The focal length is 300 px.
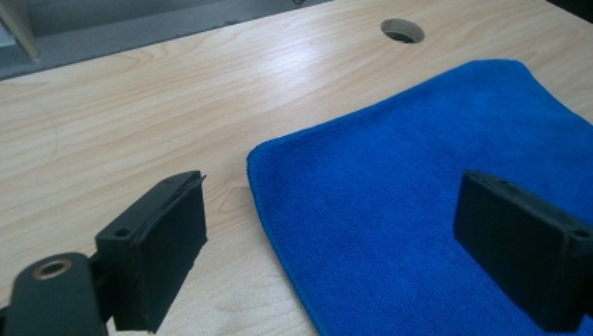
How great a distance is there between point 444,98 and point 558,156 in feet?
0.326

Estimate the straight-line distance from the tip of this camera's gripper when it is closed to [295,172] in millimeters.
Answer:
95

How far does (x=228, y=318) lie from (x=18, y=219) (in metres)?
0.137

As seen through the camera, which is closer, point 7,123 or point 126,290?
point 126,290

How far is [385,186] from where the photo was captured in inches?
8.28

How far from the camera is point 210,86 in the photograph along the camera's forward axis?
255 mm

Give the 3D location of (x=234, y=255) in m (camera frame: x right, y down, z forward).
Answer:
(-0.036, 0.050, 0.175)

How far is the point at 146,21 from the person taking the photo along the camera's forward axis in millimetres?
1275

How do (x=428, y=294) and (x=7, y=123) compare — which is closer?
(x=428, y=294)

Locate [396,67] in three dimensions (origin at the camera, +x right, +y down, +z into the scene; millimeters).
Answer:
(96, -97, 294)

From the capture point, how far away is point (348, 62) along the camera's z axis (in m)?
0.292

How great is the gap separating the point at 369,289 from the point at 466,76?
8.86 inches

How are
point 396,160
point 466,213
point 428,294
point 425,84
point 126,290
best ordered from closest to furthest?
point 126,290
point 466,213
point 428,294
point 396,160
point 425,84

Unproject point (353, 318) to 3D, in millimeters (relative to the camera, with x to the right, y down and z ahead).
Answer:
(30, 80, 161)

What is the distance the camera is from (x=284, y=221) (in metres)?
0.187

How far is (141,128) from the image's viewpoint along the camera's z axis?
8.75 inches

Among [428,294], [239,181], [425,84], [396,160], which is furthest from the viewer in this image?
[425,84]

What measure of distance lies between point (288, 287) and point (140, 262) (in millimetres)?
117

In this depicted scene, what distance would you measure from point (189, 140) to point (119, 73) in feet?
0.325

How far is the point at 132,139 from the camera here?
8.50 inches

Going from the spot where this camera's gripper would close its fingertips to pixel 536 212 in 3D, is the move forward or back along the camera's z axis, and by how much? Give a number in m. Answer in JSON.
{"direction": "back", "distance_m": 0.043}

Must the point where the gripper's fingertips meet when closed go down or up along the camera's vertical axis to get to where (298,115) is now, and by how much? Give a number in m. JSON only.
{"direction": "up", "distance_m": 0.050}

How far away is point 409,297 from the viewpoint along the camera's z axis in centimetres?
17.0

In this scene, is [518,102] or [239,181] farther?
[518,102]

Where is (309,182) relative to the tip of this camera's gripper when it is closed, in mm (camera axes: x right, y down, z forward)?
(-1, 2, 92)

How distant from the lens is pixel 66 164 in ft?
0.653

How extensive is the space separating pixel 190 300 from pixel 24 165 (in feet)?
0.476
